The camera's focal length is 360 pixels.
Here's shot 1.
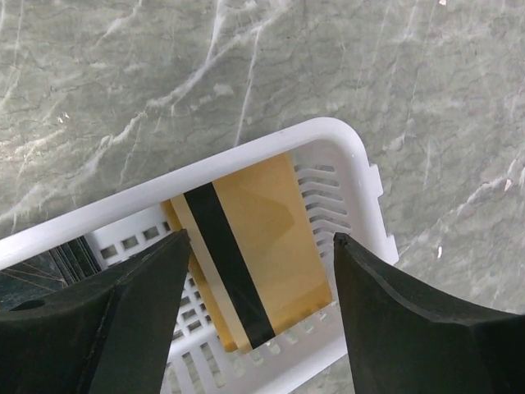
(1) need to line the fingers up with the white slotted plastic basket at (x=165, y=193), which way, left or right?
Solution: Left
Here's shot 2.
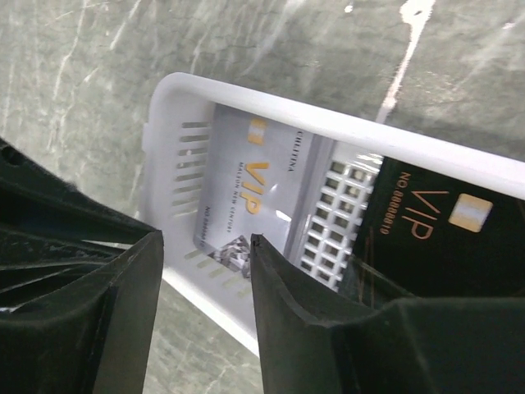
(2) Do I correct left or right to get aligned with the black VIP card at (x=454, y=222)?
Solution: Right
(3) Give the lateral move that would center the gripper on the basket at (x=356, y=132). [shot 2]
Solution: 4.8 cm right
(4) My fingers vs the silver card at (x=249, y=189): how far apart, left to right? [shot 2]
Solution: 2.1 cm right
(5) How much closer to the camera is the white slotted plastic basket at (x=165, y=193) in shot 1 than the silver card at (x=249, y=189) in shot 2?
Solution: 4.5 cm
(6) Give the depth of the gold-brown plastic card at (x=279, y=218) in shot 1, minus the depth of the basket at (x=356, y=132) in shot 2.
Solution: 6.2 cm
